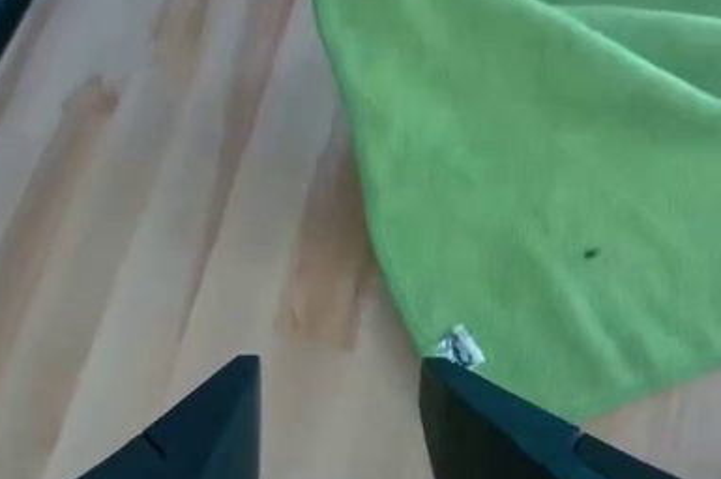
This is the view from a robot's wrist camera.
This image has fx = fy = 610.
To reach the green towel seen at (x=624, y=115), the hand has to go right.
The up/down offset of the green towel seen at (x=624, y=115) from the tool axis, in the gripper frame, is 0.9 in up.
For the fingertips to be even with the green towel seen at (x=624, y=115), the arm must advance 9.6 in.
